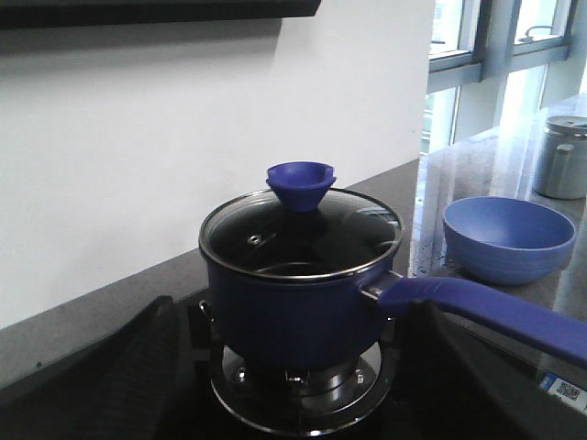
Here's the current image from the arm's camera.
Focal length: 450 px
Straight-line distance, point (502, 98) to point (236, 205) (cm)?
160.1 centimeters

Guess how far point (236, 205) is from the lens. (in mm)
413 millimeters

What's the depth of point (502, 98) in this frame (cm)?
172.0 centimeters

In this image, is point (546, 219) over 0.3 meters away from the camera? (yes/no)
Yes

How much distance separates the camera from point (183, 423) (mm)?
379 millimeters

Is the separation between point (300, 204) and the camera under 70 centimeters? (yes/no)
Yes

